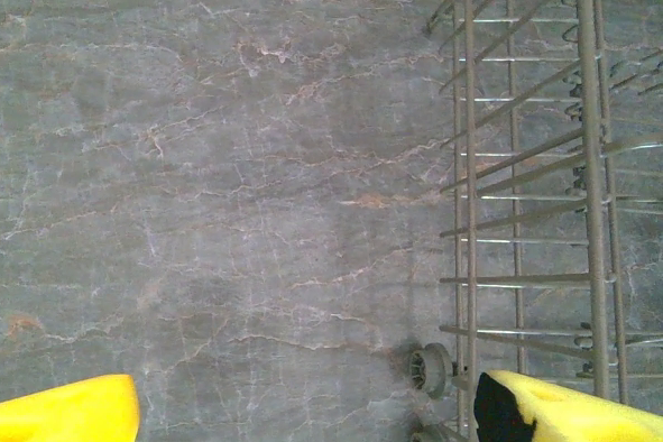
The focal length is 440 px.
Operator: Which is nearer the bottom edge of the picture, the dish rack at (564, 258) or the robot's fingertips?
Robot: The robot's fingertips
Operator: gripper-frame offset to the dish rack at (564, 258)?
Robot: Right 20.2 cm / down 9.5 cm / forward 23.2 cm
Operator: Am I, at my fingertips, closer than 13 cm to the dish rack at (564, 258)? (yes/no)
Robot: No
